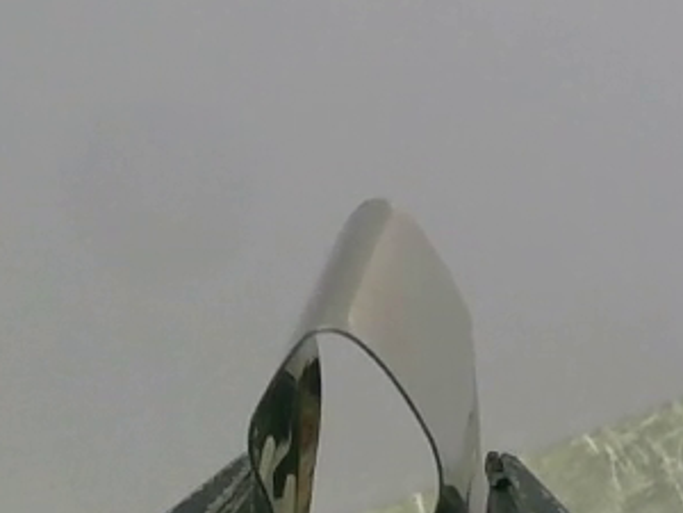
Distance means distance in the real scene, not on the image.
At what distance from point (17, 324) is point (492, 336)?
32.7cm

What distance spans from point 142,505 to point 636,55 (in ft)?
1.469

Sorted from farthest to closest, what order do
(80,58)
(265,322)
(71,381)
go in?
(265,322) → (71,381) → (80,58)

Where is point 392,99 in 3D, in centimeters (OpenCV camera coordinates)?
(3.2, -9.2, 54.6)

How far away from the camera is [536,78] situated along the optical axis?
22.78 inches

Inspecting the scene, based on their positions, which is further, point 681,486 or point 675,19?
point 681,486

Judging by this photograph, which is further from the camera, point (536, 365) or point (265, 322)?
point (536, 365)

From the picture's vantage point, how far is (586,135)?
0.612 metres

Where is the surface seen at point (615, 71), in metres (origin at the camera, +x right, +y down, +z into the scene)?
(0.184, -0.123, 0.600)

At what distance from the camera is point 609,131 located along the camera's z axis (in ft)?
2.027

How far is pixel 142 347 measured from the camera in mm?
550

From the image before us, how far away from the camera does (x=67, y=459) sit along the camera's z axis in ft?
1.843

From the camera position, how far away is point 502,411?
0.692 meters

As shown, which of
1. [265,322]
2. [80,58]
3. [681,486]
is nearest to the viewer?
[80,58]

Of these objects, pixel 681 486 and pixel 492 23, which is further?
pixel 681 486

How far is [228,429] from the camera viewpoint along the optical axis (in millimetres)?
599

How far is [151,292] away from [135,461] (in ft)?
0.398

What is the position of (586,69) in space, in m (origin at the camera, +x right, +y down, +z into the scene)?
(0.161, -0.121, 0.590)

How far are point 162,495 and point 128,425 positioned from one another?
0.210ft

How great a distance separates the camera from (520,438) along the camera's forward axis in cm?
71.5

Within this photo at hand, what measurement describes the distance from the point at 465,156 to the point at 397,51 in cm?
8.6

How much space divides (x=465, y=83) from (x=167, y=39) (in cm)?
18.3

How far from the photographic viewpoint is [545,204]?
0.624m
